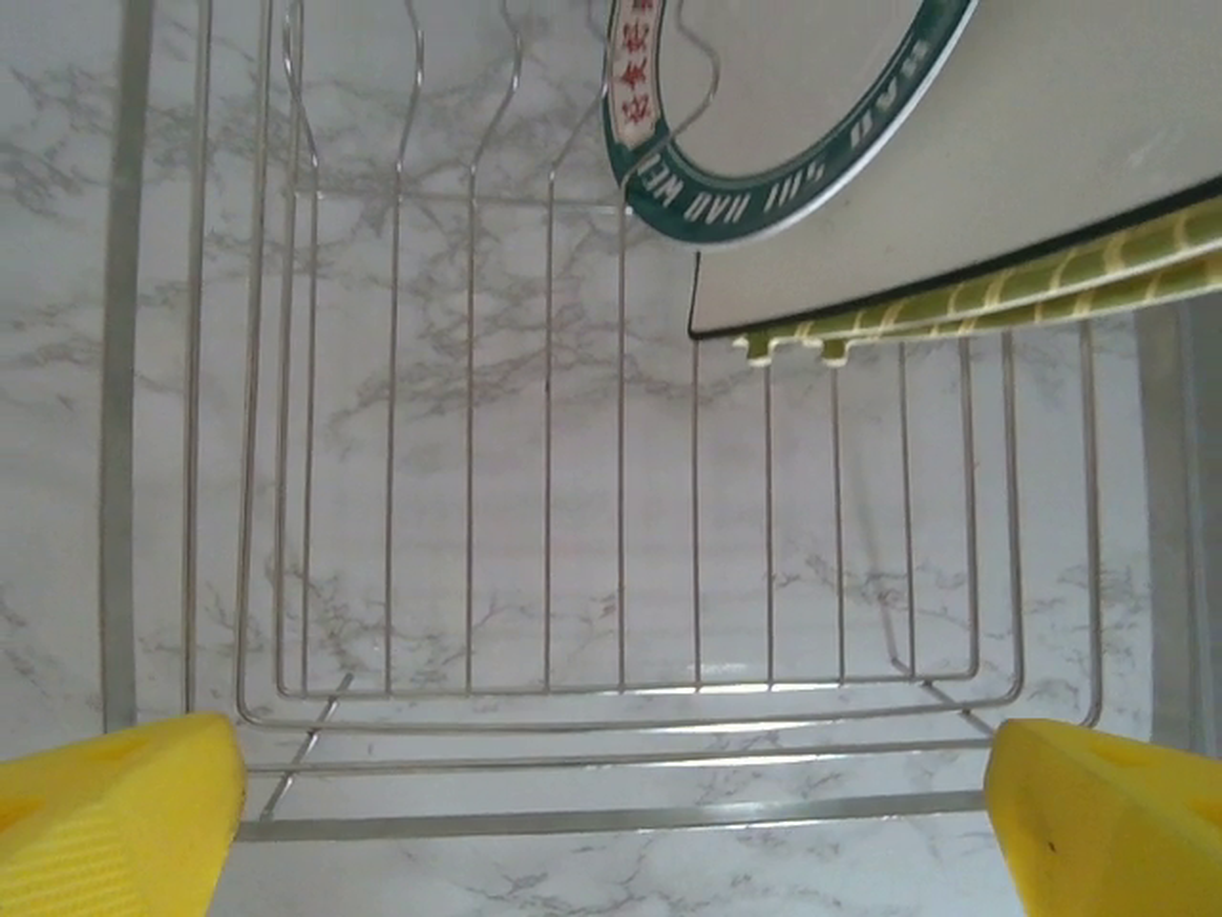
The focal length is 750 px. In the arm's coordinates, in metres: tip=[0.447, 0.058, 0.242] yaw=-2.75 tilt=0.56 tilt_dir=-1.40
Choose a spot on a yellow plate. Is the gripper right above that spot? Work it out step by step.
Yellow plate: at (995, 297)
Going straight down, the gripper lands at: (546, 613)
Error right in the image ≈ 0.131 m
Error up in the image ≈ 0.102 m
Image right, in the arm's axes = (cos(yaw), sin(yaw)) = (cos(-2.75), sin(-2.75)) = (-0.924, -0.382)
Image up, in the arm's axes = (-sin(yaw), cos(yaw)) = (0.382, -0.924)
Move = error right × image right + error up × image up = 0.131 × (-0.924, -0.382) + 0.102 × (0.382, -0.924) = (-0.082, -0.144) m
New position = tip + move = (0.447, 0.058) + (-0.082, -0.144) = (0.365, -0.086) m
Distance to move = √((-0.082)² + (-0.144)²) = 0.166 m
Lined up (within 0.02 m)? 0.166 ≥ 0.02, so no
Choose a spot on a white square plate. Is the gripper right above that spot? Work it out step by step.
White square plate: at (995, 191)
Going straight down, the gripper lands at: (546, 613)
Error right in the image ≈ 0.116 m
Error up in the image ≈ 0.123 m
Image right, in the arm's axes = (cos(yaw), sin(yaw)) = (cos(-2.75), sin(-2.75)) = (-0.924, -0.382)
Image up, in the arm's axes = (-sin(yaw), cos(yaw)) = (0.382, -0.924)
Move = error right × image right + error up × image up = 0.116 × (-0.924, -0.382) + 0.123 × (0.382, -0.924) = (-0.060, -0.158) m
New position = tip + move = (0.447, 0.058) + (-0.060, -0.158) = (0.387, -0.100) m
Distance to move = √((-0.060)² + (-0.158)²) = 0.169 m
Lined up (within 0.02 m)? 0.169 ≥ 0.02, so no
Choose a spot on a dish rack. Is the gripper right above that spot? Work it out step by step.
Dish rack: at (478, 572)
Going straight down, the gripper lands at: (546, 613)
Error right in the image ≈ -0.029 m
Error up in the image ≈ 0.017 m
Image right, in the arm's axes = (cos(yaw), sin(yaw)) = (cos(-2.75), sin(-2.75)) = (-0.924, -0.382)
Image up, in the arm's axes = (-sin(yaw), cos(yaw)) = (0.382, -0.924)
Move = error right × image right + error up × image up = -0.029 × (-0.924, -0.382) + 0.017 × (0.382, -0.924) = (0.033, -0.005) m
New position = tip + move = (0.447, 0.058) + (0.033, -0.005) = (0.480, 0.053) m
Distance to move = √(0.033² + (-0.005)²) = 0.033 m
Lined up (within 0.02 m)? 0.033 ≥ 0.02, so no
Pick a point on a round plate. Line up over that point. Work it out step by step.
Round plate: at (800, 172)
Going straight down, the gripper lands at: (546, 613)
Error right in the image ≈ 0.075 m
Error up in the image ≈ 0.144 m
Image right, in the arm's axes = (cos(yaw), sin(yaw)) = (cos(-2.75), sin(-2.75)) = (-0.924, -0.382)
Image up, in the arm's axes = (-sin(yaw), cos(yaw)) = (0.382, -0.924)
Move = error right × image right + error up × image up = 0.075 × (-0.924, -0.382) + 0.144 × (0.382, -0.924) = (-0.014, -0.162) m
New position = tip + move = (0.447, 0.058) + (-0.014, -0.162) = (0.433, -0.104) m
Distance to move = √((-0.014)² + (-0.162)²) = 0.163 m
Lined up before the move (within 0.02 m)? 0.163 ≥ 0.02, so no
